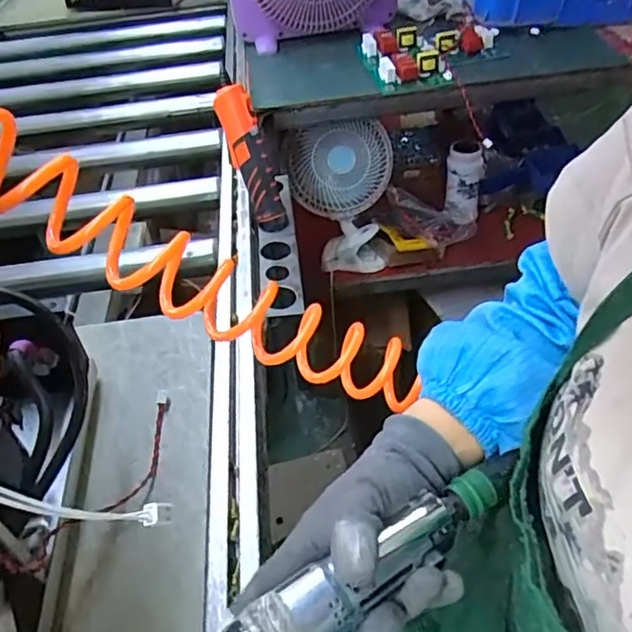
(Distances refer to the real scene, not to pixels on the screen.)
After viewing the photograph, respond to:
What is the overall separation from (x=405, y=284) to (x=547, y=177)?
1.426 ft

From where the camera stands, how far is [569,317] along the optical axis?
15.64 inches

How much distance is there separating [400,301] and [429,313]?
0.084 m

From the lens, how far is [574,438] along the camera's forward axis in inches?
10.62

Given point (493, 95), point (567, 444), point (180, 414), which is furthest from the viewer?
point (493, 95)

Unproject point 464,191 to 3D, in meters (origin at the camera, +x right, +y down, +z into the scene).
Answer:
(0.321, -0.270, 1.239)

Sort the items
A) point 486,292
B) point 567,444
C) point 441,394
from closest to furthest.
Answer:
point 567,444
point 441,394
point 486,292

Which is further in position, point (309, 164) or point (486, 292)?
point (486, 292)

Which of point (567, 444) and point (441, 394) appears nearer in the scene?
point (567, 444)

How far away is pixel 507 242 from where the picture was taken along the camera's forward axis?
4.077ft

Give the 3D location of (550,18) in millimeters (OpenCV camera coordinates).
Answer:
(417, -530, 1003)

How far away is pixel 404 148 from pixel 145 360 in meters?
1.017

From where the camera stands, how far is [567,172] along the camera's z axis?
0.375 m

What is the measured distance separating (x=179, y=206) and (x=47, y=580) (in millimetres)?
547

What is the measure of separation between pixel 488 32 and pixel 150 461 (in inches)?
34.77

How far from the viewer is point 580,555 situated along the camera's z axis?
10.21 inches

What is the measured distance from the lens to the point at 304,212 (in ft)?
3.737

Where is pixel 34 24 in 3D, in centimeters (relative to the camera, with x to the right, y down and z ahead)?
(-65.0, -67.3, 129.0)

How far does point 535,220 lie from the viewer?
1.264m

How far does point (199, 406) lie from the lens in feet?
1.816

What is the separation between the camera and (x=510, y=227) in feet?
4.158

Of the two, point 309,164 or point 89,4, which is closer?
point 309,164

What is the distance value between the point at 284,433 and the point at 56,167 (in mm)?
1035
